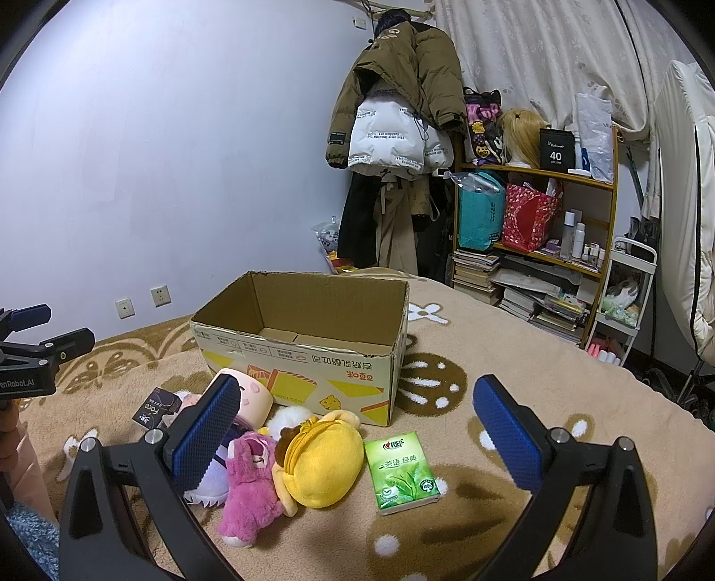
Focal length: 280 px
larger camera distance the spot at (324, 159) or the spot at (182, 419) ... spot at (324, 159)
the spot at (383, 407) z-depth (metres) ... 0.268
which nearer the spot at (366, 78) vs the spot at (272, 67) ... spot at (366, 78)
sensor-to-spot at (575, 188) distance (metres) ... 0.834
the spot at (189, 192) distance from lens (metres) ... 1.024
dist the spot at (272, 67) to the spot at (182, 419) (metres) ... 1.526
